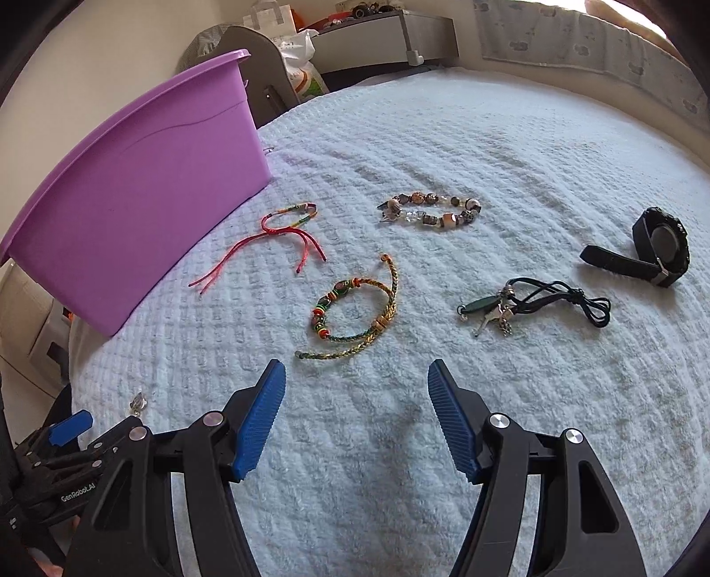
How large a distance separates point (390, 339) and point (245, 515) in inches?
5.18

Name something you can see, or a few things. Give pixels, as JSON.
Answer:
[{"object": "black watch", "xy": [652, 248]}, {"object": "beaded bracelet", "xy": [430, 208]}, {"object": "green-gold braided bracelet", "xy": [355, 306]}, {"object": "chair", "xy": [262, 66]}, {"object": "shelf", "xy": [391, 31]}, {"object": "red string bracelet", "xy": [284, 231]}]

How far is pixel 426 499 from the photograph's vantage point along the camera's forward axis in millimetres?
98

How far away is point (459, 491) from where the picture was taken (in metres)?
0.10

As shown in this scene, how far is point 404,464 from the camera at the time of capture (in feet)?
0.36

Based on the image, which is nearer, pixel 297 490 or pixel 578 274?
pixel 297 490

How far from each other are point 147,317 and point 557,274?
36.0cm

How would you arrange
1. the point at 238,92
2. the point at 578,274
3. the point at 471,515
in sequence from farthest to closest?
the point at 238,92, the point at 578,274, the point at 471,515

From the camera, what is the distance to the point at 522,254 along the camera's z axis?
16.7cm

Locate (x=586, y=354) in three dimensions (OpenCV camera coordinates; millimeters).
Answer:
(133, 30, 115)

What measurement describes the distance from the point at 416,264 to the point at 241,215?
218 millimetres

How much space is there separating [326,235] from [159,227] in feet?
0.61

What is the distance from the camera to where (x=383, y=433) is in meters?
0.12

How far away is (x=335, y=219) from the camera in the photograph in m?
0.23

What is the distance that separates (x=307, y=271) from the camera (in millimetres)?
201

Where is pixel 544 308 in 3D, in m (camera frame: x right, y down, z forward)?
(0.115, 0.003, 0.139)

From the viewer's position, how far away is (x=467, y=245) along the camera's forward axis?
0.18 m

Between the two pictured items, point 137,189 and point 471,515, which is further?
point 137,189
